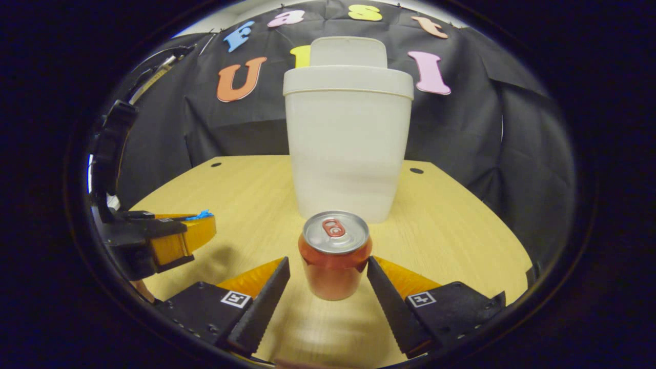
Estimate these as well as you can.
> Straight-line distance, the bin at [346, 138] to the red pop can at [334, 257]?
roughly 18.3 cm
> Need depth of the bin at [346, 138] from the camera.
roughly 22.8 cm
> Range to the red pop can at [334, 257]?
roughly 11.6 cm
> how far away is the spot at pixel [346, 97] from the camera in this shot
roughly 19.3 cm
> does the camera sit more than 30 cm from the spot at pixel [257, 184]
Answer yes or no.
yes
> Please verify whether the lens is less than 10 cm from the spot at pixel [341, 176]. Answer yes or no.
no
